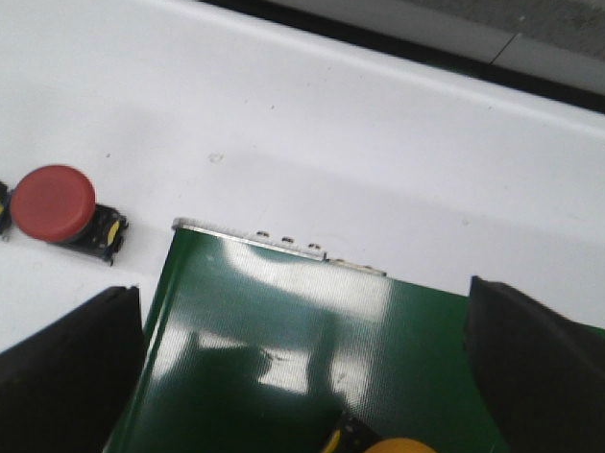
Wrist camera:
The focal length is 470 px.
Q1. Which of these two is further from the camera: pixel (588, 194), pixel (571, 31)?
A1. pixel (588, 194)

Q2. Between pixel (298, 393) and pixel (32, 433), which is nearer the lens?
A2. pixel (32, 433)

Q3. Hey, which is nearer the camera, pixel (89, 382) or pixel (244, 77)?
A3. pixel (89, 382)

